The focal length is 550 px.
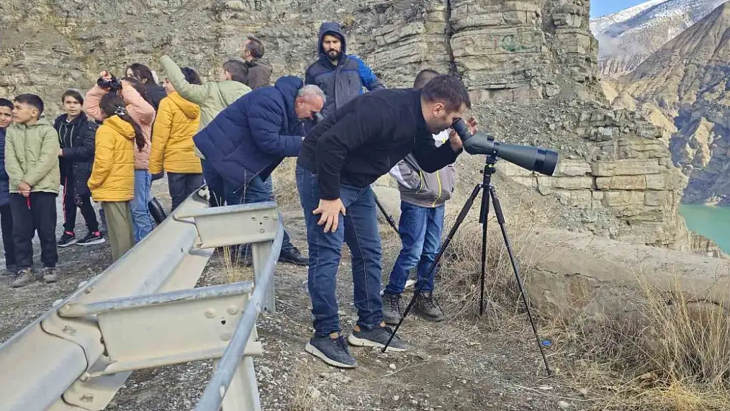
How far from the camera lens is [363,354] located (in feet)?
11.0

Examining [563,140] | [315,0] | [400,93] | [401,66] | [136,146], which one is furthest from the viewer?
[315,0]

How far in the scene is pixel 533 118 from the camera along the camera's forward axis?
1761cm

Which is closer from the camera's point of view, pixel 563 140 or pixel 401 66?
pixel 563 140

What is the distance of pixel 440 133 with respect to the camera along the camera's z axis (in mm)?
3395

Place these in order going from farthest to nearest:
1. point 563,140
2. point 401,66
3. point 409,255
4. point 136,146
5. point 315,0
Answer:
point 315,0 > point 401,66 > point 563,140 > point 136,146 > point 409,255

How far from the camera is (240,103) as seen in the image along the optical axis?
171 inches

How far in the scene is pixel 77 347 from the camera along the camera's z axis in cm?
162

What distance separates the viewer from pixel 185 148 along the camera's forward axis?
5.13 m

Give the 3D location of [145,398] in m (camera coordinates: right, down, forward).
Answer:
(-1.04, 0.91, 2.62)

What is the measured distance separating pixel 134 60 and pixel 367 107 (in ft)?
73.3

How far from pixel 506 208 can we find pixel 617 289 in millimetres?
4849

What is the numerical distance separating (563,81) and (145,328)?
18726mm

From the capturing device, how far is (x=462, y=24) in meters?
19.1

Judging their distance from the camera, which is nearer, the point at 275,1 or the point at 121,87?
the point at 121,87

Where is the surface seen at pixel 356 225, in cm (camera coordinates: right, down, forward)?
(-5, 12, 335)

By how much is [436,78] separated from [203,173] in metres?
2.54

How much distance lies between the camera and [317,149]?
2.90 meters

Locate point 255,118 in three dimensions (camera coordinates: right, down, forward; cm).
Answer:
(-84, -67, 424)

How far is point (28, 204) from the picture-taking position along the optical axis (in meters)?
4.93

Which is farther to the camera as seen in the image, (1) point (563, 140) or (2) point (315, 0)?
(2) point (315, 0)

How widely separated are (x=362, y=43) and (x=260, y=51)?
16.0 metres

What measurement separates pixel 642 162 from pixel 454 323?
554 inches
